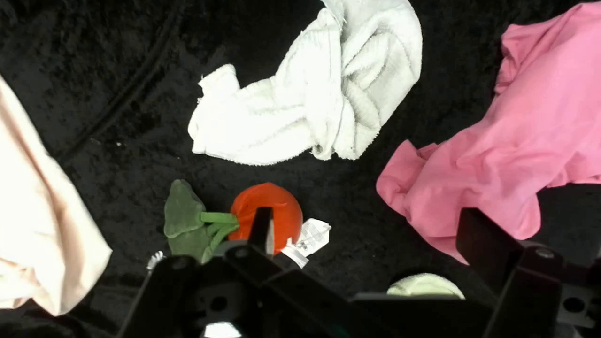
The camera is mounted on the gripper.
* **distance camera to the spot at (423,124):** 37.6 cm
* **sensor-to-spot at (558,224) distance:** 36.5 cm
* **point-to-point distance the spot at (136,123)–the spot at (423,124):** 33.3 cm
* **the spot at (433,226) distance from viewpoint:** 31.4 cm
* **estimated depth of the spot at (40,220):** 38.7 cm
